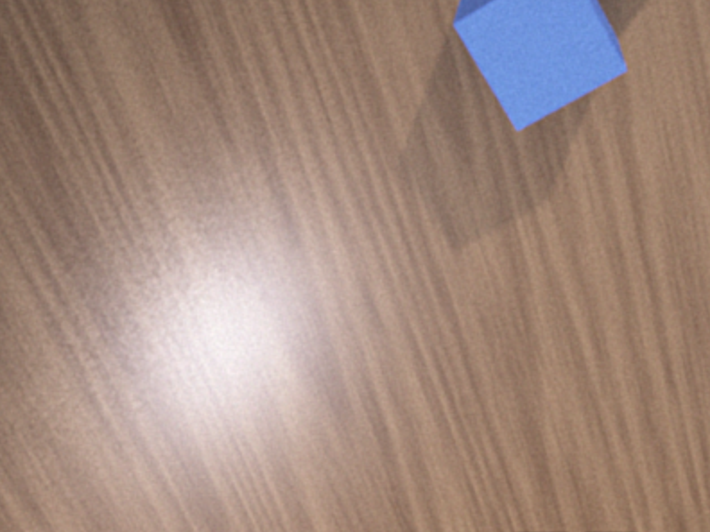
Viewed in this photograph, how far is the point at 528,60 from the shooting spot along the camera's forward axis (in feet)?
0.73

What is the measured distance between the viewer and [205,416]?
0.32m

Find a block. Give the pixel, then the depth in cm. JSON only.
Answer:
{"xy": [538, 34], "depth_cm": 22.0}

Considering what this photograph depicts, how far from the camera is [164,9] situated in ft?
0.86

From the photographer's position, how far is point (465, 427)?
1.000 ft

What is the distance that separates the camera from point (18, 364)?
1.044 ft

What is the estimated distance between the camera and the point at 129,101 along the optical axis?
0.27 meters

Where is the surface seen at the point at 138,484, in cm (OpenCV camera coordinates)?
(-6.8, 7.0, 33.4)

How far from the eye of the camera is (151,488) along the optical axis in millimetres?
334

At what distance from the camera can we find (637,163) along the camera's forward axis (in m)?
0.26
